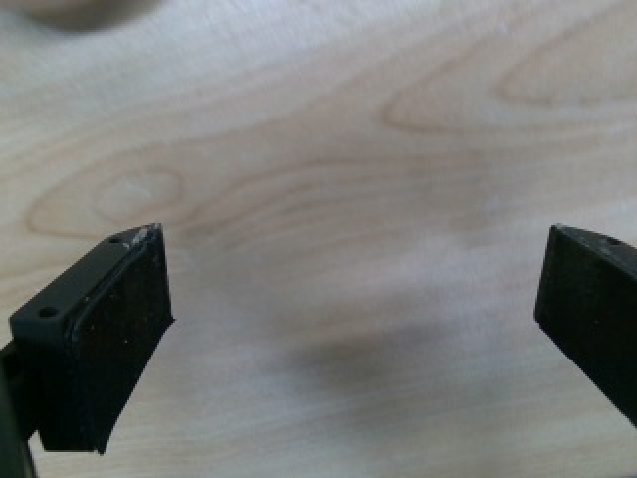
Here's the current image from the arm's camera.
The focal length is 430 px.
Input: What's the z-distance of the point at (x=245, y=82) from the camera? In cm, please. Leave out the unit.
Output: 10.6
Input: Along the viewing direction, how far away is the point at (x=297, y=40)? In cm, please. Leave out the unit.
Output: 10.3
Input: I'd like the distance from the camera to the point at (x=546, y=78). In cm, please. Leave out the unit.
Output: 10.6
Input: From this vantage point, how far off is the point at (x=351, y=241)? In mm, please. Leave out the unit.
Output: 119
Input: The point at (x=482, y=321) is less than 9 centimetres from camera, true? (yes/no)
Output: No
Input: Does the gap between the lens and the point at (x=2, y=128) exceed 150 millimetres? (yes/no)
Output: No
